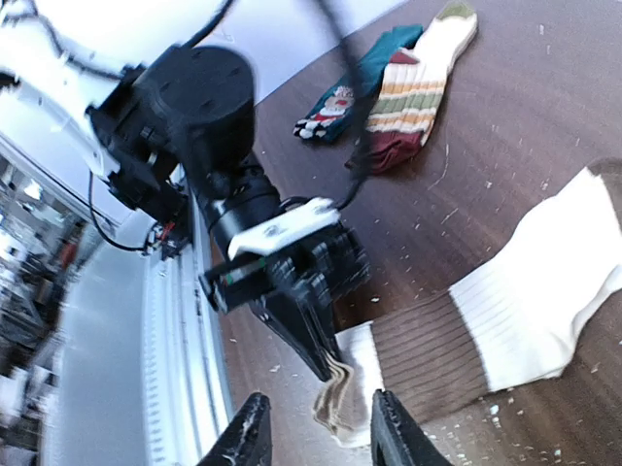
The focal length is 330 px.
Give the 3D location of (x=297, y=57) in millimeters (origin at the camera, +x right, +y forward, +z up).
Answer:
(-36, 616, 356)

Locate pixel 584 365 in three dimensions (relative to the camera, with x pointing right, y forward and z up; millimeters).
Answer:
(157, 137, -79)

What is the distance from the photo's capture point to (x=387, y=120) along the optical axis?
1.125 ft

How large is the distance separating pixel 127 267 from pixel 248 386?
42.2 centimetres

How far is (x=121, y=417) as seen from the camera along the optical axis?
330mm

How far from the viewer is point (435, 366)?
19.1cm

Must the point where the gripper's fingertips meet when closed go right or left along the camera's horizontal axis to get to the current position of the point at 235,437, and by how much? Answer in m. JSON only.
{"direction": "left", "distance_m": 0.021}

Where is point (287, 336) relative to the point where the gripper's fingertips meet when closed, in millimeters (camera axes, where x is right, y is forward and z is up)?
(-20, 119, -15)

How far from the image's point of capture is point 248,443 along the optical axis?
67 millimetres

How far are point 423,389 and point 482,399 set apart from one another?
0.129 ft

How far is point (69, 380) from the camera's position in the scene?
0.480 meters

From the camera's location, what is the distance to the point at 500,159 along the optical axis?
0.813ft

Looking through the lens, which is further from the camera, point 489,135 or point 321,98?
point 321,98

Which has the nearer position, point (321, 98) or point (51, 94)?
point (51, 94)

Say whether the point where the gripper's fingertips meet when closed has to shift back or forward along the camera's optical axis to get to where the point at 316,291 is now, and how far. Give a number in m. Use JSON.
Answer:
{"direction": "forward", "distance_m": 0.035}

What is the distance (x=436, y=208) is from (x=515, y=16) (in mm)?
348

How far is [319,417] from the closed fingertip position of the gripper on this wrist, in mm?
117

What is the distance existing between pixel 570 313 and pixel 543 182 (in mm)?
112

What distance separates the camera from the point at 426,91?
33.4 centimetres

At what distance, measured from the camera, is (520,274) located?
18.5 cm

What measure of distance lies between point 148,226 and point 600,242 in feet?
2.182

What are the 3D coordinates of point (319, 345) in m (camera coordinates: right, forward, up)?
(0.003, 0.208, -0.075)

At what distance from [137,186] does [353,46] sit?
1.468 ft

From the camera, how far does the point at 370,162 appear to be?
0.322 meters

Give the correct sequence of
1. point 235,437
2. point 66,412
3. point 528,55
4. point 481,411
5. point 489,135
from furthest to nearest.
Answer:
point 66,412
point 528,55
point 489,135
point 481,411
point 235,437

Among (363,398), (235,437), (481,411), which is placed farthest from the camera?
(363,398)

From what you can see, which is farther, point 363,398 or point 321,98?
point 321,98
